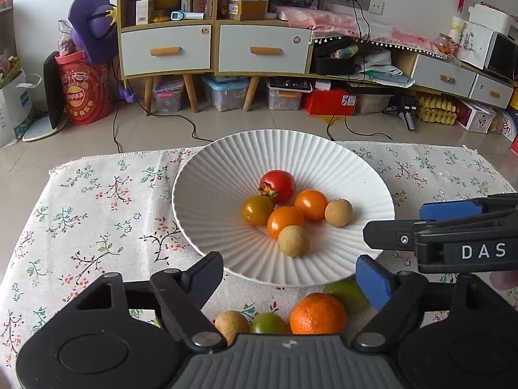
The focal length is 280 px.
Please state how far the white ribbed plate near <211, 188> has to travel left/right, up/down and forward/back, in directions relative to the camera, to get to the green fruit near <270, 323>. In m, please. Roughly is fine. Count right and up and forward as positive. Answer in JSON.
=> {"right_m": 0.06, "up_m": -0.10, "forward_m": -0.09}
Assuming the red tomato near <278, 185> stays put, should the green fruit near <270, 323> be carried down or up in the picture to reach it? Answer in JSON.
=> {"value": "up"}
Quick check: is the red tomato near <278, 185> less than 0.07 metres wide? Answer in JSON.
=> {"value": true}
Is the green fruit near <270, 323> a place that the red tomato near <278, 185> reaches by moving closer to the camera or farther from the camera? Answer in JSON.
=> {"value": "closer"}
